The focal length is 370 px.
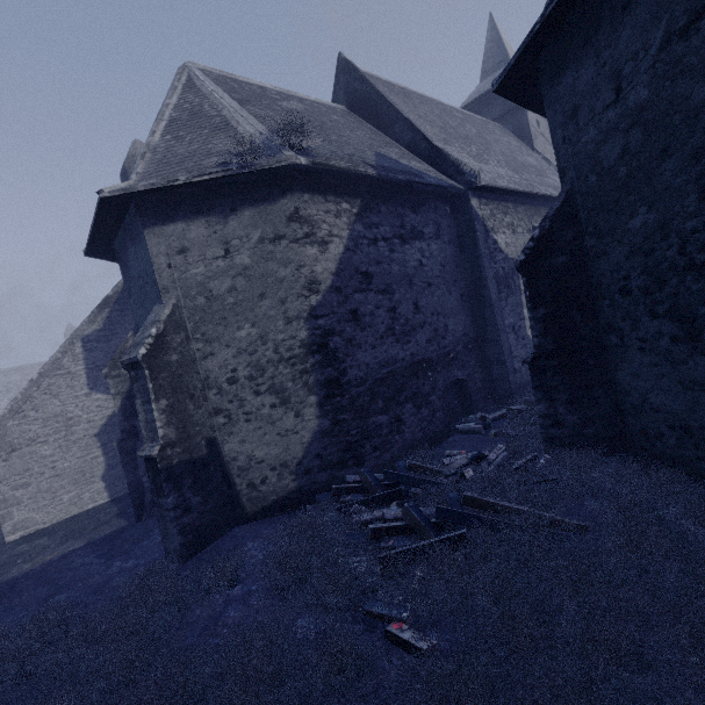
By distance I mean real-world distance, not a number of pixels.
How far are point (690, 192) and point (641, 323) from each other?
191 cm

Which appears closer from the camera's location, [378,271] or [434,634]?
[434,634]

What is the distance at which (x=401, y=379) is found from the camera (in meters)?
9.31

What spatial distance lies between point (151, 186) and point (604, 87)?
766 centimetres

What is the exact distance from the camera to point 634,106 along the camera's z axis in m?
4.83

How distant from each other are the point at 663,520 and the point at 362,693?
14.0ft

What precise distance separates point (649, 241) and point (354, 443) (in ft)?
20.1

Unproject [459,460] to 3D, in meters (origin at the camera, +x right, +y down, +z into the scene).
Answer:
(2.16, 2.18, 7.48)

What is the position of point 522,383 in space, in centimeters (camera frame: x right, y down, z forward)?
(551, 102, 1205)

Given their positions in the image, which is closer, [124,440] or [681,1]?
[681,1]

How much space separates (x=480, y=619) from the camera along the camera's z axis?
3.77 meters

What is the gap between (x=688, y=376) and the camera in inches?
196

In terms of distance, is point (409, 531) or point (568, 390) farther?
point (568, 390)

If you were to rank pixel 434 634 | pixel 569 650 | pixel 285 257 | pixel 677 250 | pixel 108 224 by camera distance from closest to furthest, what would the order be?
1. pixel 569 650
2. pixel 434 634
3. pixel 677 250
4. pixel 285 257
5. pixel 108 224

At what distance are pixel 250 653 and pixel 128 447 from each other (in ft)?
25.1

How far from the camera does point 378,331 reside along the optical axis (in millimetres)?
8972

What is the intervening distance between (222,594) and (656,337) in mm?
7453

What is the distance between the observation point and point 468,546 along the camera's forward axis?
4.91 meters

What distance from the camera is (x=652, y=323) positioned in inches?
211

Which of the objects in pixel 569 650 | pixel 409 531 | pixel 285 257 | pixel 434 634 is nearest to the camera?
pixel 569 650

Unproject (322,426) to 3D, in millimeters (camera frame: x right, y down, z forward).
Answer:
(-655, 1623, 8090)

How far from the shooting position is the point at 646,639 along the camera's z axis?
319cm

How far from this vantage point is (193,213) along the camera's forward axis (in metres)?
7.85
